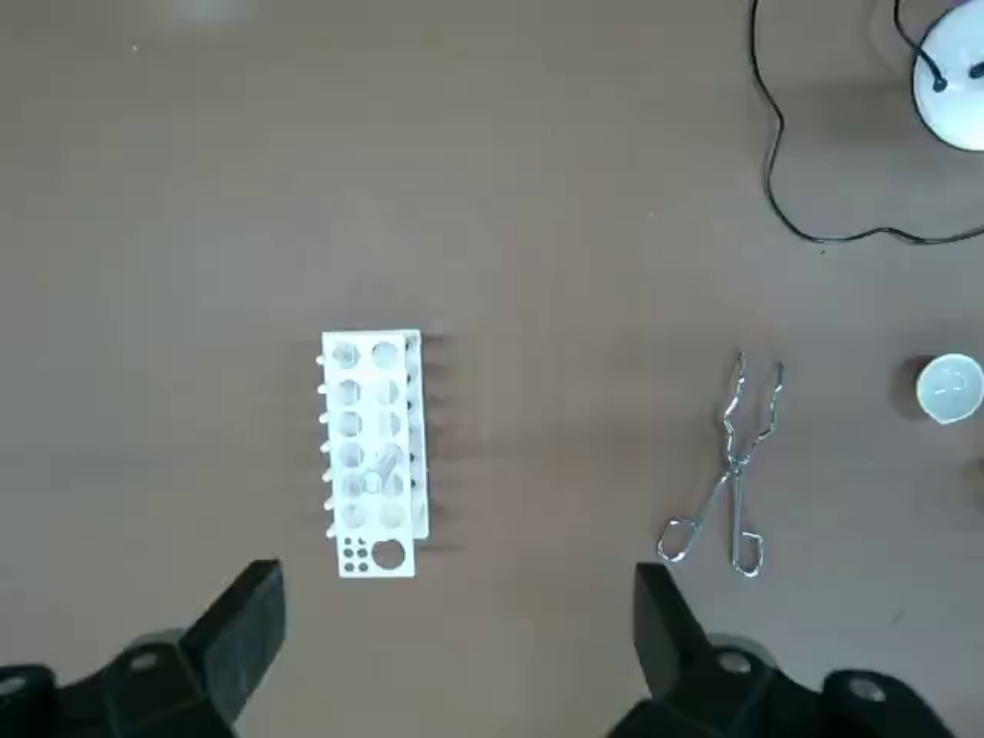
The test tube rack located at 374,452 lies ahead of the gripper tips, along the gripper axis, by 14.4 inches.
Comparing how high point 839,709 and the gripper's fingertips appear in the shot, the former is lower.
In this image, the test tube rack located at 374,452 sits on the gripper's left.
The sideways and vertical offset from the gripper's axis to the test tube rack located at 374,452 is 4.1 inches to the left and 2.5 inches down.
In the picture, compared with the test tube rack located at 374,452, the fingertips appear lower.
